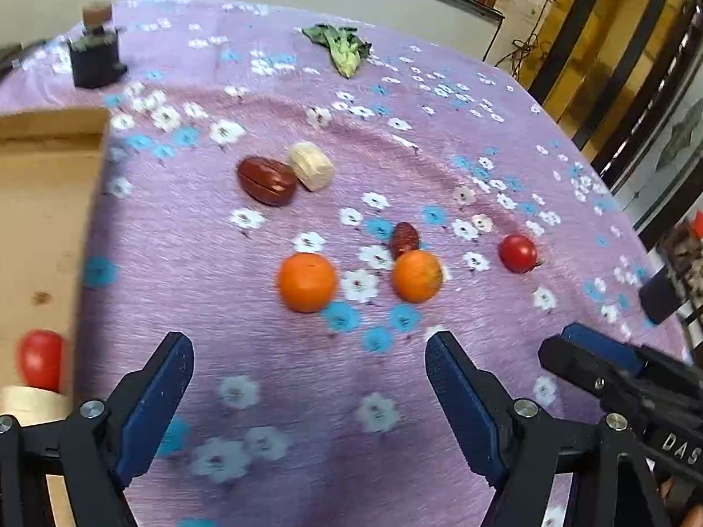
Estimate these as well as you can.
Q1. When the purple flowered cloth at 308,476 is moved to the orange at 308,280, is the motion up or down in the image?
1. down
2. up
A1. 2

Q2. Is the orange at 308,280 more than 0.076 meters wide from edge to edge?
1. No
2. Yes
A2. 1

